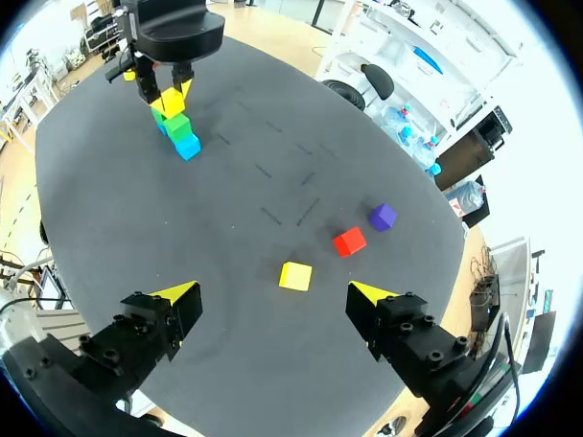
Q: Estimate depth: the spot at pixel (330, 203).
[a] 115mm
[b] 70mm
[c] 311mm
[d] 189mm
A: c
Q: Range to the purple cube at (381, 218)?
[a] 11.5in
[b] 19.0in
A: a
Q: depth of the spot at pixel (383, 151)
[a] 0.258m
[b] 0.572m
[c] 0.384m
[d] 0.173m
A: c
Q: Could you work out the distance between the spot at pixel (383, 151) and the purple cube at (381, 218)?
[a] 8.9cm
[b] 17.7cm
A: b
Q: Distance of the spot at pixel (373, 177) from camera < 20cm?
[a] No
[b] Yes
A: a
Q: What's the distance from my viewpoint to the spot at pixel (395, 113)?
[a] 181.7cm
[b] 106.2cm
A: b
